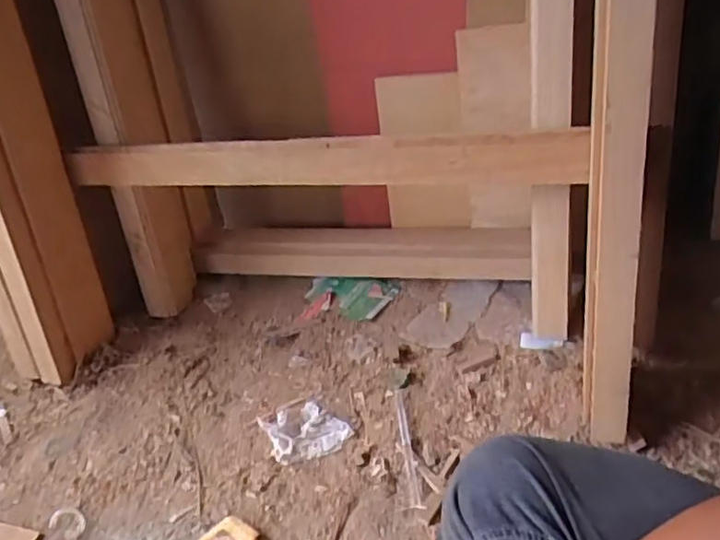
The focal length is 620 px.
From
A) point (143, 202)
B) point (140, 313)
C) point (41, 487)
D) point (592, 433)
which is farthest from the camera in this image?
point (140, 313)

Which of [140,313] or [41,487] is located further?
[140,313]

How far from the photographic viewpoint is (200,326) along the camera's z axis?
111.9 cm

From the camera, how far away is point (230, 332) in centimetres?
110.9

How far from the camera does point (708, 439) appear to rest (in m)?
0.784

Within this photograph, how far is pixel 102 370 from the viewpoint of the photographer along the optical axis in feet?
3.421

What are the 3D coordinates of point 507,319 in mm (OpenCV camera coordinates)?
(244, 81, 1027)

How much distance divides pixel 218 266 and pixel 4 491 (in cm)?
48.8

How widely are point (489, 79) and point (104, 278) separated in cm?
73.9

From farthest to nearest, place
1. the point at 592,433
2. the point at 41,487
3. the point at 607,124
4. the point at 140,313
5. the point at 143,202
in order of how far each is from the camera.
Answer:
the point at 140,313
the point at 143,202
the point at 41,487
the point at 592,433
the point at 607,124

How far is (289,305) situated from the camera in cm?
114.6

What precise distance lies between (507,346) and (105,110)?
0.723 metres

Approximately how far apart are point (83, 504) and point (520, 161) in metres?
0.732

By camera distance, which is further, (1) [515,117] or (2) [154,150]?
(1) [515,117]

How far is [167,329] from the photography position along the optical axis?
43.73 inches

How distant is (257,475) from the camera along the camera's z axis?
84.5 centimetres

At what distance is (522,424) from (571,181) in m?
0.332

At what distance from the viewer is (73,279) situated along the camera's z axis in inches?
39.67

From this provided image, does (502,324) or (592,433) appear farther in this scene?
(502,324)

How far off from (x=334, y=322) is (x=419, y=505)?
396 millimetres

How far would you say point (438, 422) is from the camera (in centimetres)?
87.2

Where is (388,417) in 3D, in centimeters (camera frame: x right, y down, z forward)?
(4.1, 21.0, 89.3)

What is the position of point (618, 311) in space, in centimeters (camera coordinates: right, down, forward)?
(31.3, 5.1, 74.7)
